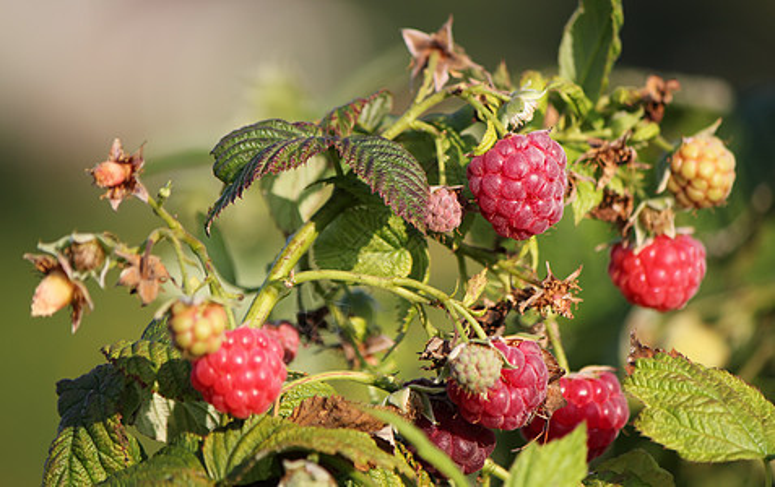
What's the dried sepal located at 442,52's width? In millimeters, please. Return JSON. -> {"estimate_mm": 14}
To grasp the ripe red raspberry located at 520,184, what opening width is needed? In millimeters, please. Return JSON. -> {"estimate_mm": 17}
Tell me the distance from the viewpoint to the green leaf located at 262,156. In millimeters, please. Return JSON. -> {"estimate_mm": 234}
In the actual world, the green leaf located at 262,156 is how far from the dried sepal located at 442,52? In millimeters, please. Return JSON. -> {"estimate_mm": 51}
